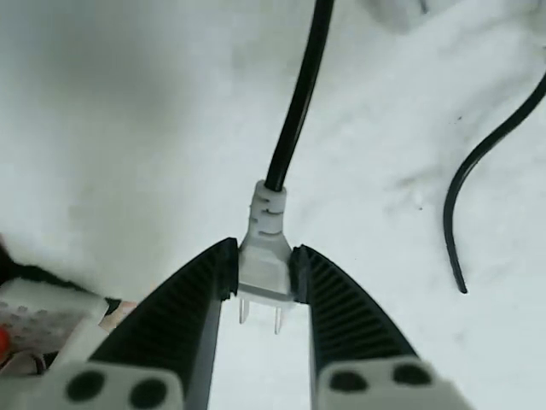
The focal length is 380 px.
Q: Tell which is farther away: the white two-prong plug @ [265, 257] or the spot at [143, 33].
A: In terms of distance to the camera, between the white two-prong plug @ [265, 257] and the spot at [143, 33] the larger belongs to the spot at [143, 33].
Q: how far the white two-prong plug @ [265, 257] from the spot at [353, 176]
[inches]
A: Taking depth into account, the white two-prong plug @ [265, 257] and the spot at [353, 176] are 3.1 in apart.
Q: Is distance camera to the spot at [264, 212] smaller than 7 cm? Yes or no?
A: no
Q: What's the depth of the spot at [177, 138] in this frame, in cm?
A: Measured from the camera, the spot at [177, 138] is 17.9 cm away.
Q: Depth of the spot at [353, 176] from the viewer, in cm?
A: Relative to the camera, the spot at [353, 176] sits at a depth of 18.6 cm.
